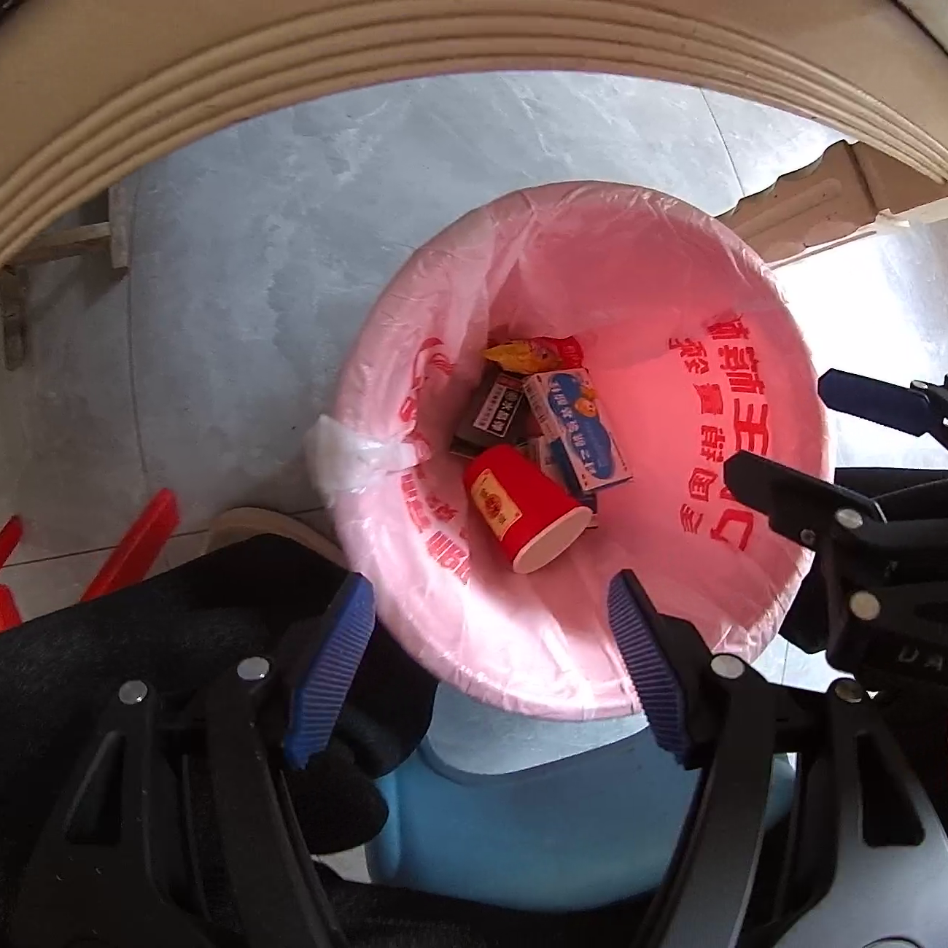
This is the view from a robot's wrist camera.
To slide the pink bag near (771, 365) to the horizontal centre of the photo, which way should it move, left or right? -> Left.
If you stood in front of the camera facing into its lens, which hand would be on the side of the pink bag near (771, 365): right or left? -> Left.
